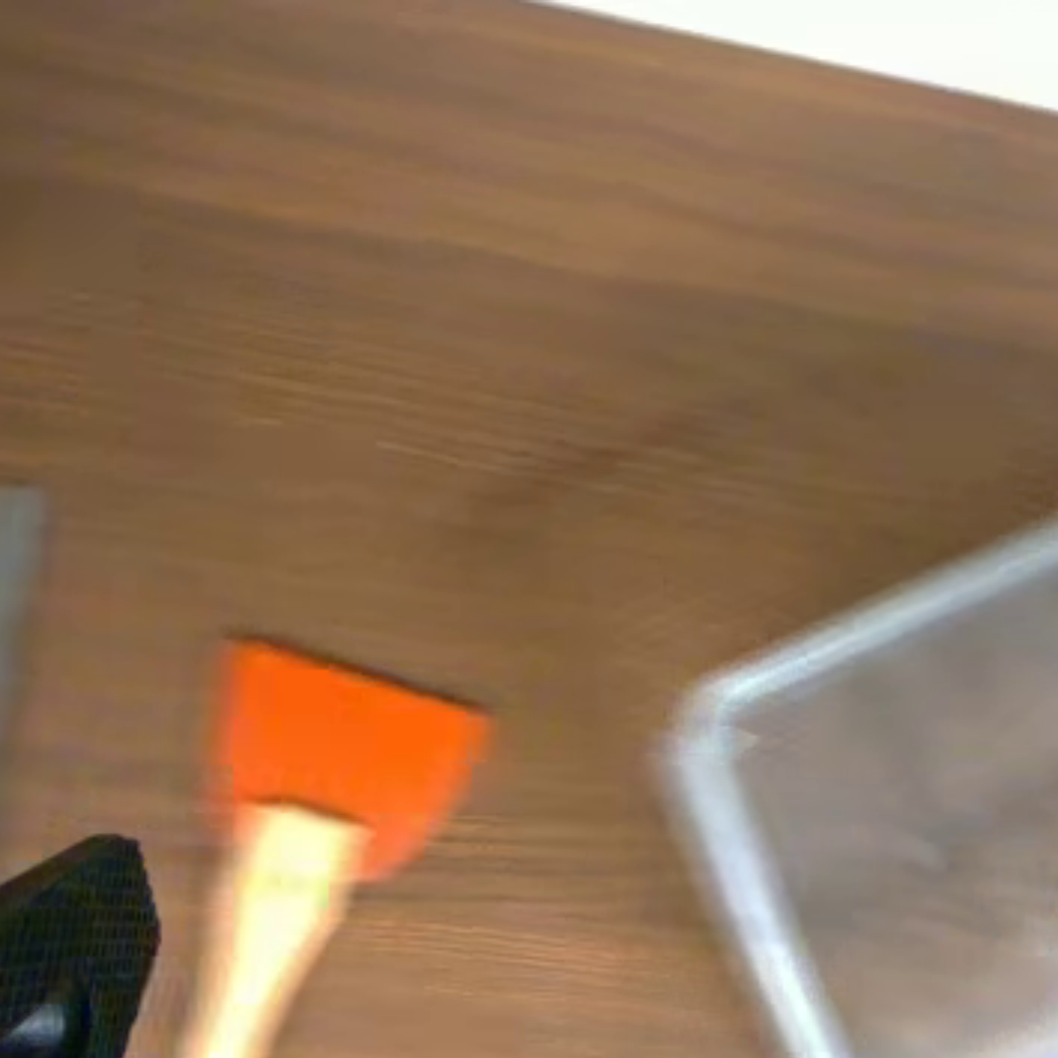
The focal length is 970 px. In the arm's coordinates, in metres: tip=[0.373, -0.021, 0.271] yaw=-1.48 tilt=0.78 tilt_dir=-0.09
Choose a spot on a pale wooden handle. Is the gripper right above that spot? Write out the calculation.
Pale wooden handle: pixel (288, 877)
Where the gripper would land: (483, 861)
Offset right in the image ≈ -0.068 m
Offset up in the image ≈ -0.006 m
Image right, in the arm's axes = (cos(yaw), sin(yaw)) = (cos(-1.48), sin(-1.48)) = (0.091, -0.996)
Image up, in the arm's axes = (-sin(yaw), cos(yaw)) = (0.996, 0.091)
Move = offset right × image right + offset up × image up = -0.068 × (0.091, -0.996) + (-0.006) × (0.996, 0.091) = (-0.012, 0.067) m
New position = tip + move = (0.373, -0.021) + (-0.012, 0.067) = (0.361, 0.046) m
Length of the move = √((-0.012)² + 0.067²) = 0.068 m
Lined up (within 0.02 m)? 0.068 ≥ 0.02, so no
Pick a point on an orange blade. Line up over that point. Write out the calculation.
Orange blade: pixel (348, 745)
Where the gripper would land: (483, 861)
Offset right in the image ≈ -0.052 m
Offset up in the image ≈ 0.041 m
Image right, in the arm's axes = (cos(yaw), sin(yaw)) = (cos(-1.48), sin(-1.48)) = (0.091, -0.996)
Image up, in the arm's axes = (-sin(yaw), cos(yaw)) = (0.996, 0.091)
Move = offset right × image right + offset up × image up = -0.052 × (0.091, -0.996) + 0.041 × (0.996, 0.091) = (0.036, 0.056) m
New position = tip + move = (0.373, -0.021) + (0.036, 0.056) = (0.409, 0.035) m
Length of the move = √(0.036² + 0.056²) = 0.067 m
Lined up before the move (within 0.02 m)? 0.067 ≥ 0.02, so no
